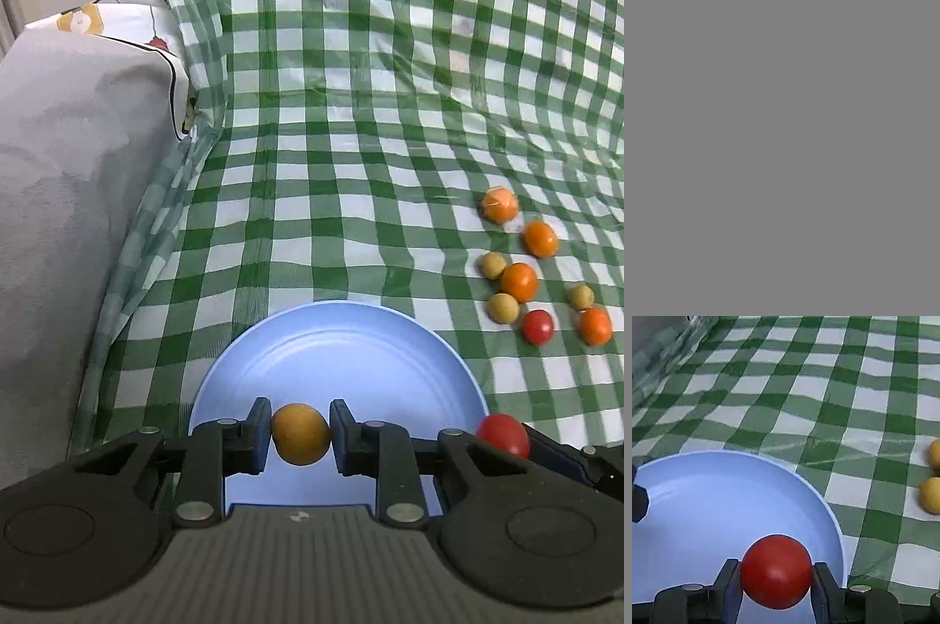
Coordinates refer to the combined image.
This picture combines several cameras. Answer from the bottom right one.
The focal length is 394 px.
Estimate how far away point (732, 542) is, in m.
0.262
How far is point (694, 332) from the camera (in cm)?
46.1
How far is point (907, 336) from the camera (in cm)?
43.0
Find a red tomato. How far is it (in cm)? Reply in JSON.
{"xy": [777, 571], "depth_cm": 12.9}
